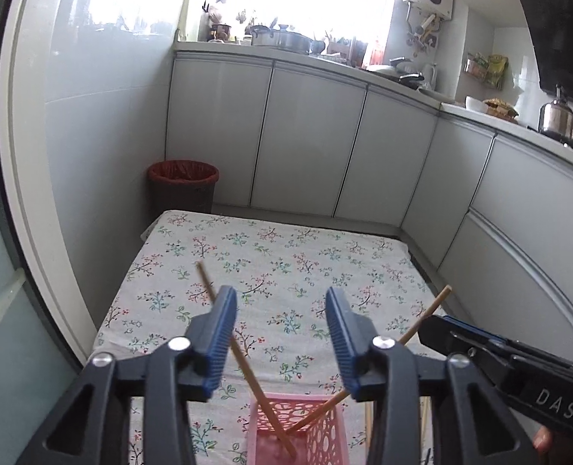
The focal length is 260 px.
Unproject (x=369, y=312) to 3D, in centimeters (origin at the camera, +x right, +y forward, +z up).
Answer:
(14.5, 43.0, -14.0)

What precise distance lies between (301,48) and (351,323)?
112.2 cm

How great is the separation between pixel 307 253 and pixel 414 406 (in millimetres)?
487

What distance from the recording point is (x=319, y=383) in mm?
300

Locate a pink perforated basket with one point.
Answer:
(298, 444)

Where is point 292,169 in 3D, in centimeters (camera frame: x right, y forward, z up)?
(2.8, 110.1, 26.6)

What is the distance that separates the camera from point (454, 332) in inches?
4.47

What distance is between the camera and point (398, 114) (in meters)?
1.013

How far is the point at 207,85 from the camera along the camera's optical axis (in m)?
0.870

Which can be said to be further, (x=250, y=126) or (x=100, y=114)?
(x=250, y=126)

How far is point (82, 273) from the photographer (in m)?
0.449

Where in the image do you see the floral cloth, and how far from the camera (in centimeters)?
(292, 266), 49.4 centimeters

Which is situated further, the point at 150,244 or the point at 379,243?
the point at 379,243

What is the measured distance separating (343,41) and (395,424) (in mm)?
1726

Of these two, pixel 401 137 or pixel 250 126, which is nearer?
pixel 250 126

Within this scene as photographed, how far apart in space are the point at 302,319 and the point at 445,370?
33.8 cm

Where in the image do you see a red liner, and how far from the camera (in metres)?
(182,169), 0.958 metres

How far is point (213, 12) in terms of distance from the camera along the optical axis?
105.1 cm

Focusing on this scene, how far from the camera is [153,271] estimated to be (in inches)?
15.68

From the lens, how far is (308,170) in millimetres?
1112
